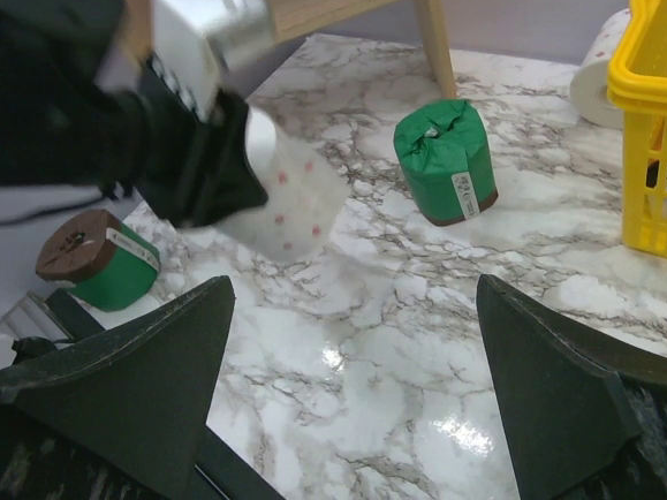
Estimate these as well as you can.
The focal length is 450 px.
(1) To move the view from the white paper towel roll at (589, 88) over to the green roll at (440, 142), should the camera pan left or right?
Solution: Left
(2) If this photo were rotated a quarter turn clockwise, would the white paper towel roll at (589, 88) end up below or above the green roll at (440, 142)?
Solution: Below
